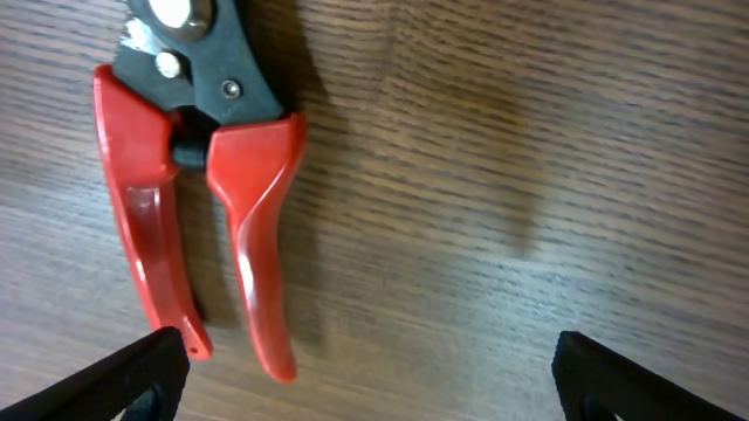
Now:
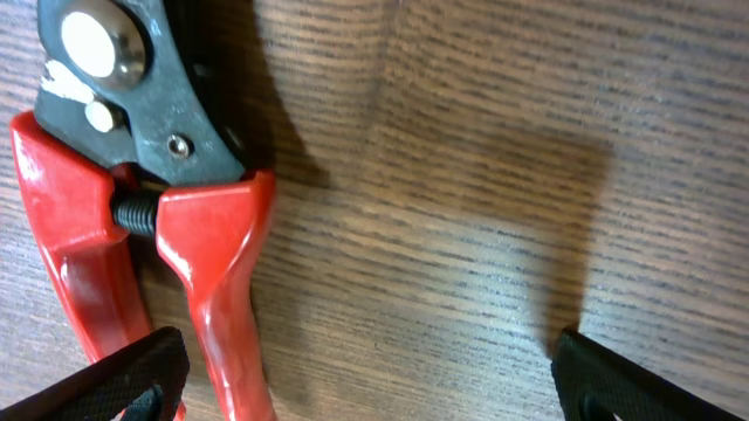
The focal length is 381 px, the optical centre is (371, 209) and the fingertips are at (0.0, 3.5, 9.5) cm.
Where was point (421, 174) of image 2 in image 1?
[424, 120]
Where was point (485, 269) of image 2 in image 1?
[477, 205]
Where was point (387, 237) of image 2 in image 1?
[394, 177]
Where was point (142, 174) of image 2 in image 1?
[197, 116]
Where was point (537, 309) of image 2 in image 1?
[523, 242]
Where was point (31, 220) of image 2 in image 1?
[104, 157]
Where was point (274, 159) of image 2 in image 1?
[303, 107]
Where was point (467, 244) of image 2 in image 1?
[463, 182]
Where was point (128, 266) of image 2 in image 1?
[173, 206]
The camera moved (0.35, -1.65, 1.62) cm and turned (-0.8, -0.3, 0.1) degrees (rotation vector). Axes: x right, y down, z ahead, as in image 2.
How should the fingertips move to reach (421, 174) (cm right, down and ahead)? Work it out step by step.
Same point in image 1: (424, 120)
Lens distortion: small
Without the rotation = (424, 120) rotated by (0.8, 0.3, -0.1) degrees = (426, 114)
Parallax in y = 114 - 174 = -60 px
Pixels from centre = 114 - 209 = -95 px
Depth = (focal length * move down - pixels from centre * move ahead) / parallax = (381 * (-1.65) - (-95) * 1.62) / (-60) = (-628.65 - (-153.9)) / (-60) = -474.75 / (-60) = 7.9 cm
Right of the camera = (x - centre x) * depth / focal length = (421 - 371) * 7.9 / 381 = 1.0 cm
Down from the camera = (y - centre y) * depth / focal length = (174 - 209) * 7.9 / 381 = -0.7 cm
Offset = (right, down, depth) - fingertips = (1.0, -0.7, 7.9) - (0.0, 3.5, 9.5) = (1.0, -4.2, -1.6) cm
Between the fingers? no
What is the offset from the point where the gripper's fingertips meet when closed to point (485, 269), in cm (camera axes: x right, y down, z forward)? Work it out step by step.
Same point in image 1: (477, 205)
Lens distortion: small
Without the rotation = (477, 205) rotated by (0.8, 0.3, -0.1) degrees = (479, 199)
Parallax in y = 199 - 269 = -70 px
Pixels from centre = 199 - 209 = -10 px
Depth = (focal length * move down - pixels from centre * move ahead) / parallax = (381 * (-1.65) - (-10) * 1.62) / (-70) = (-628.65 - (-16.2)) / (-70) = -612.45 / (-70) = 8.7 cm
Right of the camera = (x - centre x) * depth / focal length = (485 - 371) * 8.7 / 381 = 2.6 cm
Down from the camera = (y - centre y) * depth / focal length = (269 - 209) * 8.7 / 381 = 1.4 cm
Offset = (right, down, depth) - fingertips = (2.6, 1.4, 8.7) - (0.0, 3.5, 9.5) = (2.6, -2.1, -0.8) cm
Between the fingers? no
